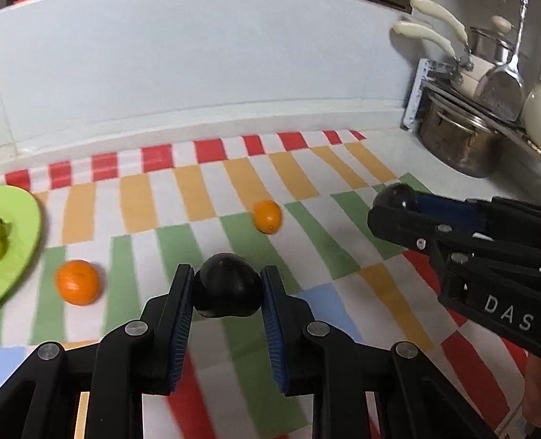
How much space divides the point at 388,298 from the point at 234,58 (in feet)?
1.146

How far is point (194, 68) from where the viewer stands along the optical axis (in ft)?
1.130

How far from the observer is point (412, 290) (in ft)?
0.897

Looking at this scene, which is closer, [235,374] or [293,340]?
[293,340]

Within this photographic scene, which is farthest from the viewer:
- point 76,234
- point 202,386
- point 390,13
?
point 390,13

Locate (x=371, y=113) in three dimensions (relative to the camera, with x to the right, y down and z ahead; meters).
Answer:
(0.199, -0.198, 0.524)

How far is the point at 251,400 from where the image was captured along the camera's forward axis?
182 mm

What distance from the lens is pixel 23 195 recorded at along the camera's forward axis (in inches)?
10.40

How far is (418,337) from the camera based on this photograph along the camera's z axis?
232 millimetres

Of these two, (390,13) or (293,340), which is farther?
(390,13)

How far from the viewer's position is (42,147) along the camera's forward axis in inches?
11.95

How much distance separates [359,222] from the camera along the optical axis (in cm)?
34.1

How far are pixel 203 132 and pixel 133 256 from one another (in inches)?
8.47

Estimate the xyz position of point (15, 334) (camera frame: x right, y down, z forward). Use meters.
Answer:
(-0.212, 0.106, 0.169)

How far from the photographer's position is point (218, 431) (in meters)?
0.162

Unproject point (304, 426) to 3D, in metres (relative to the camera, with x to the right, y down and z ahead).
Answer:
(0.030, 0.146, 0.172)

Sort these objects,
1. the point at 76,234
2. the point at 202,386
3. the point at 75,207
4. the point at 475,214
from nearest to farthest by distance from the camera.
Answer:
the point at 475,214
the point at 202,386
the point at 76,234
the point at 75,207

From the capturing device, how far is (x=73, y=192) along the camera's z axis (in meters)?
0.311

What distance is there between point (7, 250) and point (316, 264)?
1.068 ft

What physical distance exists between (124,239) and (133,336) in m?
0.232

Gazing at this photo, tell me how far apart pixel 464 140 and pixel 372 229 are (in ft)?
1.455

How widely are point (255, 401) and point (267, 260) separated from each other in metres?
0.136

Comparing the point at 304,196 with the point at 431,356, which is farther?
the point at 304,196
